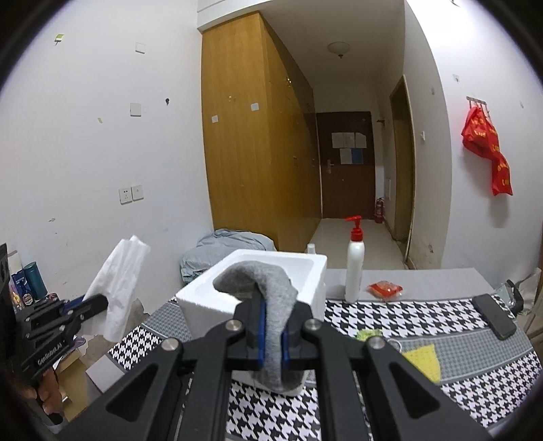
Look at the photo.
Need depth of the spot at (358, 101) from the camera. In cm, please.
305.6 cm

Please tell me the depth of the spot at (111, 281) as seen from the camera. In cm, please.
16.5 cm

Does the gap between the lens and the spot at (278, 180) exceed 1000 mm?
yes

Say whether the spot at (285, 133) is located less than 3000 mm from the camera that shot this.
yes

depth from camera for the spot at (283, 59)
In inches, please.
64.5 in

